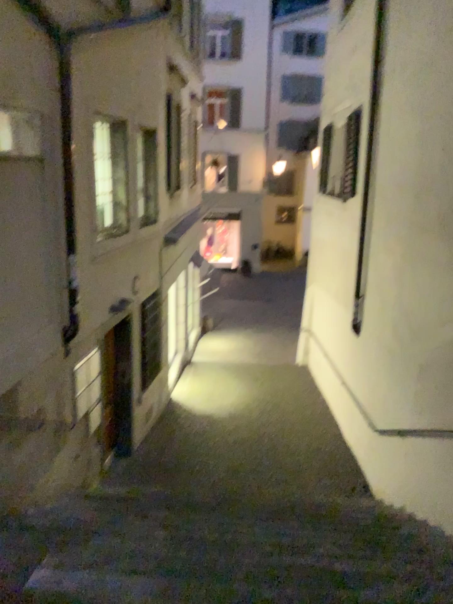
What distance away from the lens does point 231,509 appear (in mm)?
4211

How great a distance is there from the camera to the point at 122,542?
2.92 metres

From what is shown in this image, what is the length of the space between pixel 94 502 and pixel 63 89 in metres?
3.53

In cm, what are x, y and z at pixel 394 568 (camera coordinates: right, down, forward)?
(90, 145, 267)

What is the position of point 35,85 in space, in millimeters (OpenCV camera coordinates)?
(-1470, -1627, 3885)

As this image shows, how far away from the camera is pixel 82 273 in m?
4.77

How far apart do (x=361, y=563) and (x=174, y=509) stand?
180 centimetres

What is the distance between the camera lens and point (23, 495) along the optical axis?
13.3 ft

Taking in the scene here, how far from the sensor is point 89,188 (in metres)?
4.68

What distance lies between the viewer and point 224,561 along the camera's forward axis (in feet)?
8.53

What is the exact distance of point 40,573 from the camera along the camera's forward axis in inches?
88.1

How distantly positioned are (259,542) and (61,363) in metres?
2.50

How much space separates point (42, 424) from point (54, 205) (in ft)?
6.29

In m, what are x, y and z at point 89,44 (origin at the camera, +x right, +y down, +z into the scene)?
(-1.21, -2.23, 4.47)

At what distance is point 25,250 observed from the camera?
3.93 metres

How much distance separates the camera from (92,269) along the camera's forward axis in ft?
16.2
